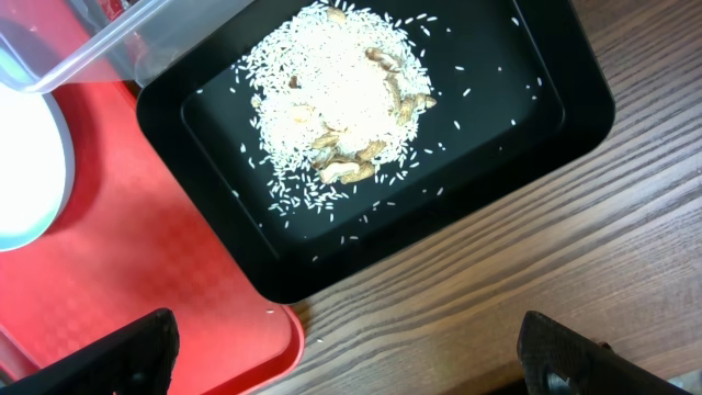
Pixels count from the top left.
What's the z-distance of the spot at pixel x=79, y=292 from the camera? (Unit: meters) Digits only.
0.336
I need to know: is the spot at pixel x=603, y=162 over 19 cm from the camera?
yes
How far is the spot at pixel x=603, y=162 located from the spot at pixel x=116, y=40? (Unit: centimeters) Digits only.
31.7
